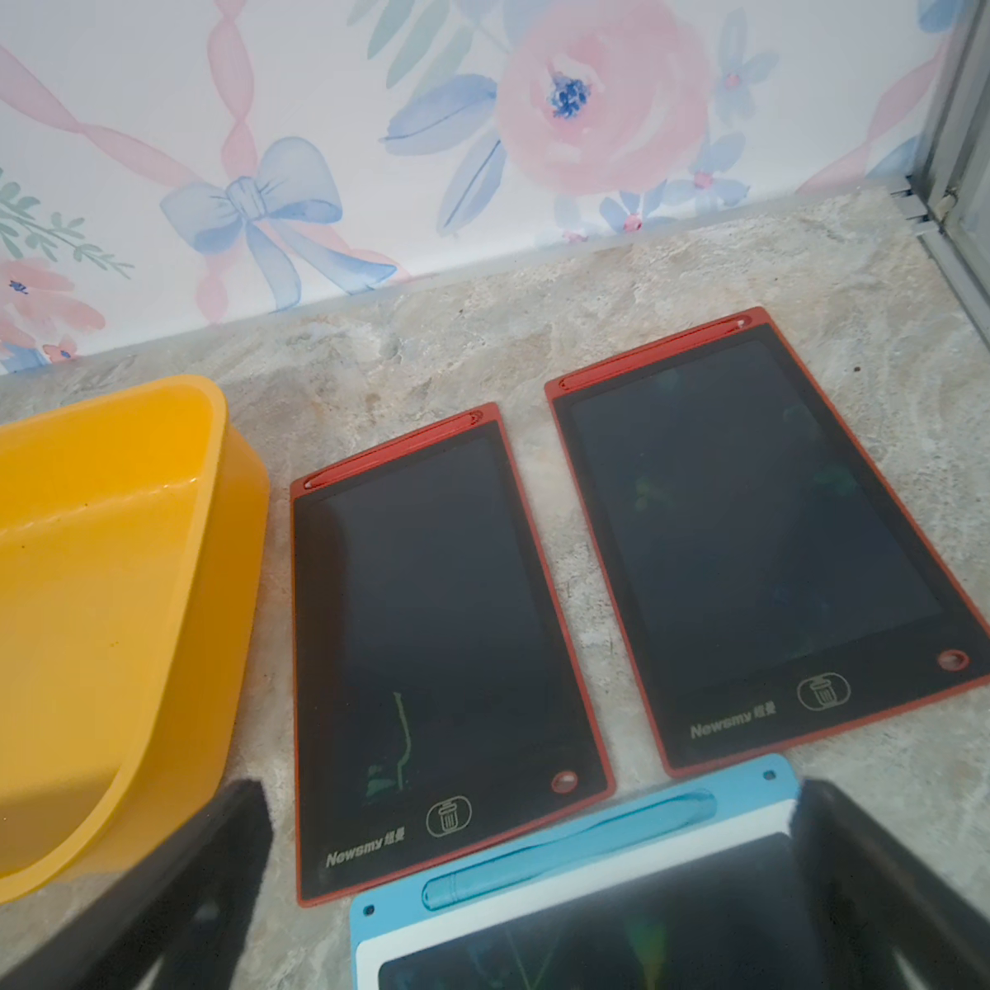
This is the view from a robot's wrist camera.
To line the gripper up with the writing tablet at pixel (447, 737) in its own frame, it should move 44 mm to the left and 124 mm down.
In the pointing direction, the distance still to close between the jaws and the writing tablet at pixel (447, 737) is 124 mm.
